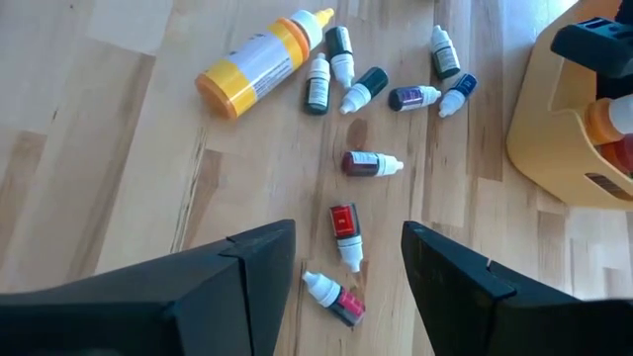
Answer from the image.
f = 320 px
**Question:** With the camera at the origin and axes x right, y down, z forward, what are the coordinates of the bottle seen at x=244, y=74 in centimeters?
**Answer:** [-4.9, -6.6, 20.3]

